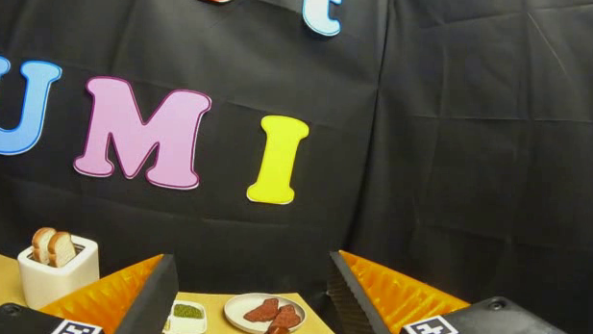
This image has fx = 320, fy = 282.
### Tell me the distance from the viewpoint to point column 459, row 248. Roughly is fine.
79 cm.

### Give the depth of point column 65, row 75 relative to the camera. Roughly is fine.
62 cm.

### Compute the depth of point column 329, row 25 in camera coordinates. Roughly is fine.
97 cm.

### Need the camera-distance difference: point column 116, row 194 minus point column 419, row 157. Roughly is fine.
-23 cm.

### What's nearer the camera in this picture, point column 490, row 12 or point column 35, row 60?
Point column 35, row 60.

